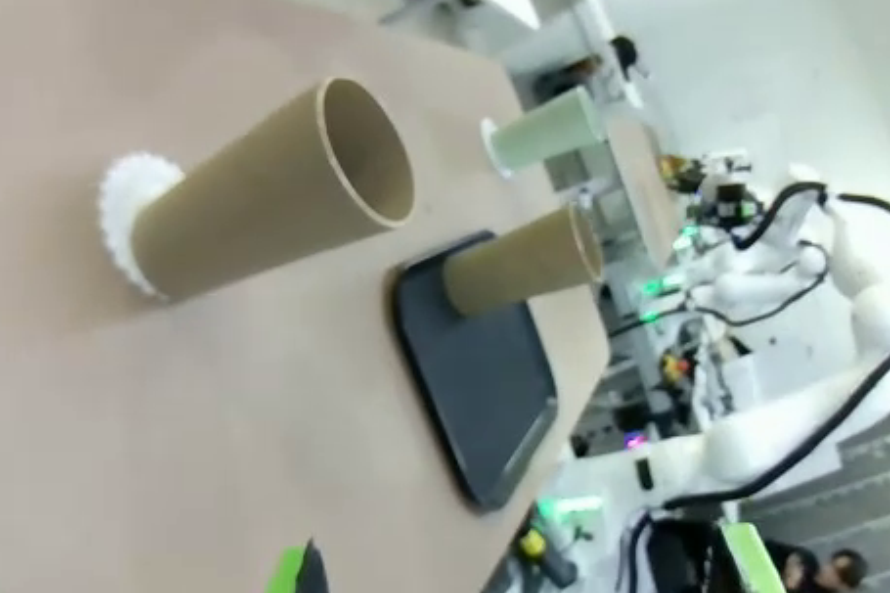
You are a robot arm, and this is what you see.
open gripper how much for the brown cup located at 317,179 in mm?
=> Approximately 71 mm
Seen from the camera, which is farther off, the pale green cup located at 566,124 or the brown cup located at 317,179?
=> The pale green cup
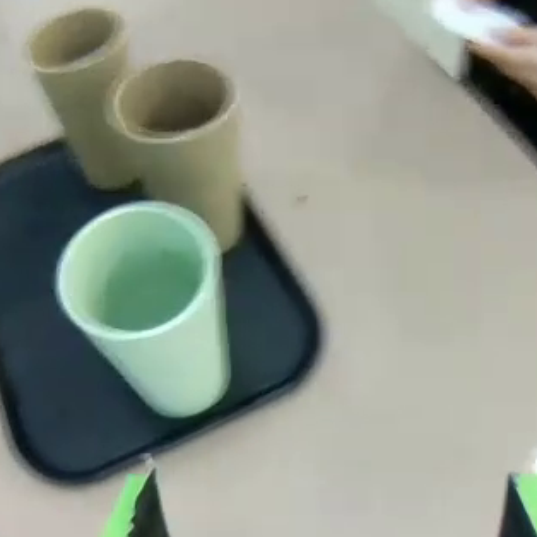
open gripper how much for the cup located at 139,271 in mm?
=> Approximately 85 mm
